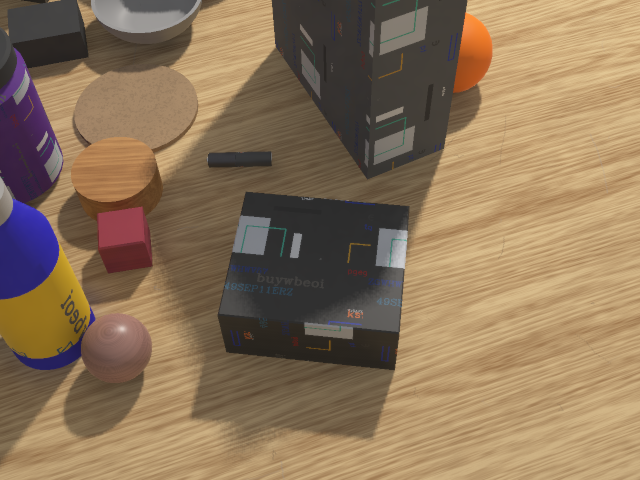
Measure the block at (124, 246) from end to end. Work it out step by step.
Physical span ≈ 3.8 cm
Edge pixels: (119, 210), (128, 269)
Span in the image = √((128 - 119)² + (269 - 210)²) = 60 px
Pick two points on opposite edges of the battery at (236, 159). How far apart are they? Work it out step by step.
Physical span ≈ 4.4 cm
Edge pixels: (207, 160), (271, 158)
Span in the image = √((271 - 207)² + (160 - 158)²) = 64 px
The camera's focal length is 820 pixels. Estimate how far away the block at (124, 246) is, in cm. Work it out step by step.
Distance = focal length · physical span / span in the image = 820 · 3.8 / 60 = 51.9 cm
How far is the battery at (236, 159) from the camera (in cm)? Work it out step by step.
Distance = focal length · physical span / span in the image = 820 · 4.4 / 64 = 56.4 cm
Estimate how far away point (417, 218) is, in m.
0.54
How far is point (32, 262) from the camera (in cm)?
41.0
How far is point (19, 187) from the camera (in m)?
0.54
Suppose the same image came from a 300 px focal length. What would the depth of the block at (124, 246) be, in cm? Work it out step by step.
Distance = focal length · physical span / span in the image = 300 · 3.8 / 60 = 19.0 cm
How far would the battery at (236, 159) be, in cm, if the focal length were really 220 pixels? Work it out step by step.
Distance = focal length · physical span / span in the image = 220 · 4.4 / 64 = 15.1 cm
